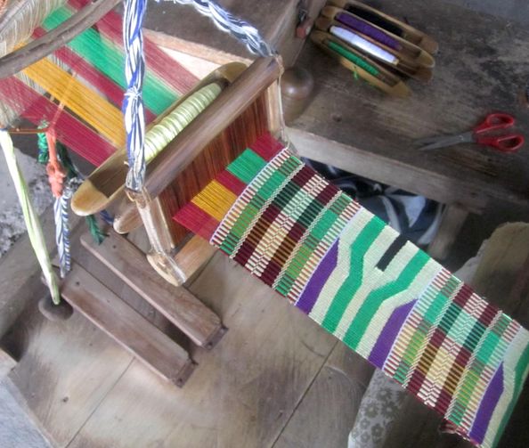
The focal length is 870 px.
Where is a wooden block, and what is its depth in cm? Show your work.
Position in the image: (156, 289)
Edge pixels: (85, 233), (216, 338)
Size in the image = sqrt((216 - 85)^2 + (338 - 233)^2) = 168 px
True size: about 24.7 cm
Distance from the camera = focal length * true size / size in the image = 870 * 24.7 / 168 = 127.9 cm
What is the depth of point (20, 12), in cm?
84.9
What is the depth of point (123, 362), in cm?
126.2
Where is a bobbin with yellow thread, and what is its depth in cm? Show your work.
Position in the image: (116, 164)
Edge pixels: (75, 212), (239, 62)
Size in the image = sqrt((239 - 75)^2 + (212 - 62)^2) = 222 px
True size: about 23.4 cm
Distance from the camera = focal length * true size / size in the image = 870 * 23.4 / 222 = 91.7 cm
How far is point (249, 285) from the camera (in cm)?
131.2
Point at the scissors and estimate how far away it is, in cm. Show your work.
Position in the image: (479, 136)
Edge pixels: (418, 142), (523, 135)
Size in the image = sqrt((523 - 418)^2 + (142 - 135)^2) = 105 px
True size: about 14.9 cm
Distance from the camera = focal length * true size / size in the image = 870 * 14.9 / 105 = 123.5 cm
